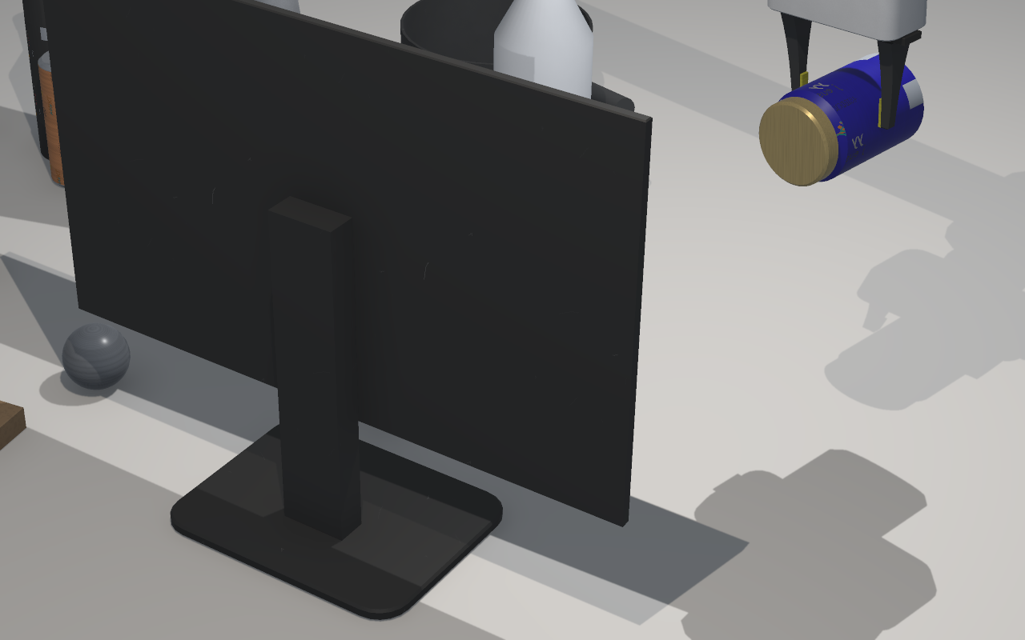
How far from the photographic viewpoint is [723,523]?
5.156 ft

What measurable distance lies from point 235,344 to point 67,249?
43.8 cm

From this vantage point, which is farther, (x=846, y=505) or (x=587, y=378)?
(x=846, y=505)

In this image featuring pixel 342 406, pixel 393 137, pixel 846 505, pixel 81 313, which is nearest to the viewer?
pixel 393 137

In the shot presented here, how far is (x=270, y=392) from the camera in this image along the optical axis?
1714mm

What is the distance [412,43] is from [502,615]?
0.761 meters

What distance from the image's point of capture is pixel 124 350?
1.695 m

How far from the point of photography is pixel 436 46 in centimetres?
217.8

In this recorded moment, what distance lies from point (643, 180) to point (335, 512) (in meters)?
0.414

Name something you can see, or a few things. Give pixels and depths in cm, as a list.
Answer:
- ball (96, 356): 167.7 cm
- jar (836, 123): 144.3 cm

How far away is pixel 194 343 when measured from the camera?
156.3 centimetres

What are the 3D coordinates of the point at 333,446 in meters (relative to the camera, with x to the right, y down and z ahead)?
(-0.132, 0.093, 1.485)

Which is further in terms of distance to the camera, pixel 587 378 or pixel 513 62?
pixel 513 62

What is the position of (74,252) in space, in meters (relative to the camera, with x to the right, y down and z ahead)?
(-0.347, -0.054, 1.595)

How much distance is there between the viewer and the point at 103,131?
4.954ft

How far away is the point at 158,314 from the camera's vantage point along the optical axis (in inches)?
61.85

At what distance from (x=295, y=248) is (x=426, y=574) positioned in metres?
0.269

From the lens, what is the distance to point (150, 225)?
5.016 feet
